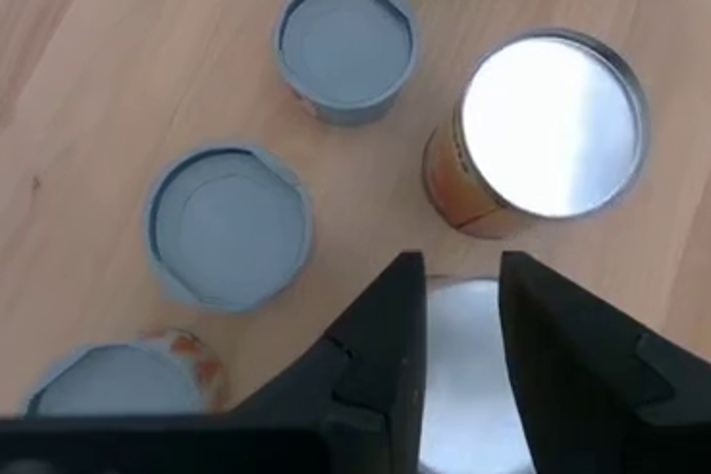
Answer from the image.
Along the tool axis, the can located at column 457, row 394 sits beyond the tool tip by 6.5 centimetres.
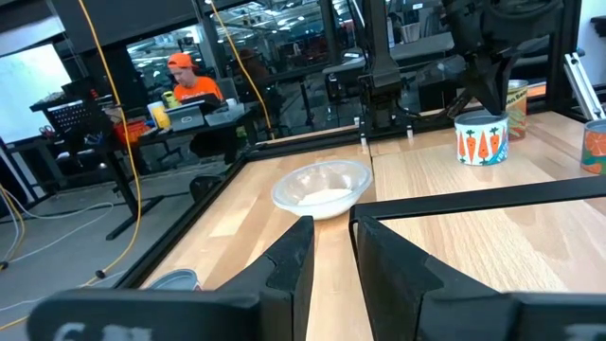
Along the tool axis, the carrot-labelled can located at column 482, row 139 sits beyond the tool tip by 28.6 centimetres.
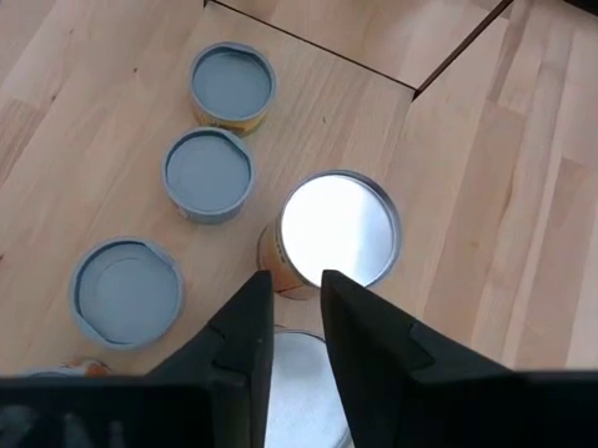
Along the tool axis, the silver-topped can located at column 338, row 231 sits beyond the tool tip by 10.6 centimetres.
